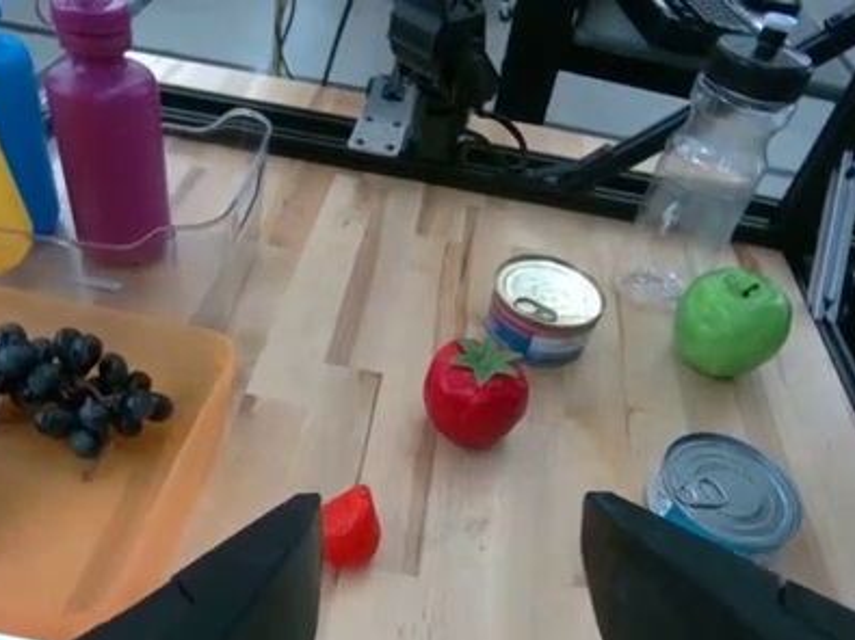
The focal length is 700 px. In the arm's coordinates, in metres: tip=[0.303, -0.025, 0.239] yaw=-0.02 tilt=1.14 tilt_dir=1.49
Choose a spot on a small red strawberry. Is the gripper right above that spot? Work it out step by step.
Small red strawberry: at (349, 526)
Spot straight below the gripper: below the image
Offset right in the image ≈ -0.006 m
Offset up in the image ≈ 0.148 m
Image right, in the arm's axes = (cos(yaw), sin(yaw)) = (cos(-0.02), sin(-0.02)) = (1.000, -0.020)
Image up, in the arm's axes = (-sin(yaw), cos(yaw)) = (0.020, 1.000)
Move = offset right · image right + offset up · image up = -0.006 · (1.000, -0.020) + 0.148 · (0.020, 1.000) = (-0.003, 0.148) m
New position = tip + move = (0.303, -0.025) + (-0.003, 0.148) = (0.300, 0.123) m
Length of the move = √((-0.003)² + 0.148²) = 0.148 m
Lined up (within 0.02 m)? 0.148 ≥ 0.02, so no
